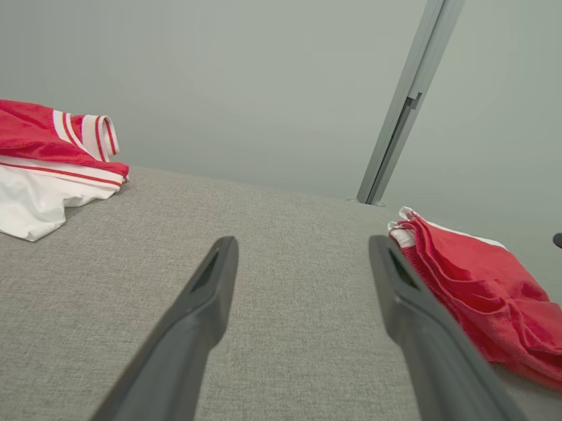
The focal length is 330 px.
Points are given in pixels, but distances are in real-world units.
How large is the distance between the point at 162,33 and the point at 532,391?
0.72 m

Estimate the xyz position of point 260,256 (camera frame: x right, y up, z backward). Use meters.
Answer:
(-0.018, -0.042, -0.300)

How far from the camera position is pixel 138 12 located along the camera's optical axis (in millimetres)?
594

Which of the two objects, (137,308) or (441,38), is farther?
(441,38)

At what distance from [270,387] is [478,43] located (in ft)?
2.41

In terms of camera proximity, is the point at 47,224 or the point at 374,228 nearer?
the point at 47,224

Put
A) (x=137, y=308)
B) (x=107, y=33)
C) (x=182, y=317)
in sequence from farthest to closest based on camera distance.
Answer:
(x=107, y=33) > (x=137, y=308) > (x=182, y=317)

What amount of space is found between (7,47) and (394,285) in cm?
79.8

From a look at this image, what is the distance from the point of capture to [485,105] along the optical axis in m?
0.69

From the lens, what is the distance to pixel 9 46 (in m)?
0.61

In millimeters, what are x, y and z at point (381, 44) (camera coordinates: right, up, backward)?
(193, 320, -627)

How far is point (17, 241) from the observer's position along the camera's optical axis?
0.27 m

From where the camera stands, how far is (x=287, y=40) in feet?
2.04

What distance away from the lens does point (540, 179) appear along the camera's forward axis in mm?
770

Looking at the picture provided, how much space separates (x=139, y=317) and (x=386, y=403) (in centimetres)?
17.0

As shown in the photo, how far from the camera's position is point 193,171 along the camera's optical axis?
74.4 cm

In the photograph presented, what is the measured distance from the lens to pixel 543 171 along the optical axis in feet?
2.48

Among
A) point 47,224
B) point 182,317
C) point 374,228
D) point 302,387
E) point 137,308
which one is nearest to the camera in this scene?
point 182,317

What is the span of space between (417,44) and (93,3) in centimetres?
58.4

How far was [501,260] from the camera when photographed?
28.2 cm

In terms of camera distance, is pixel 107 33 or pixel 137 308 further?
pixel 107 33

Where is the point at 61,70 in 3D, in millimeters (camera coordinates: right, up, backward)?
(-398, 256, -635)

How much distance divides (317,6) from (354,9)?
68 millimetres
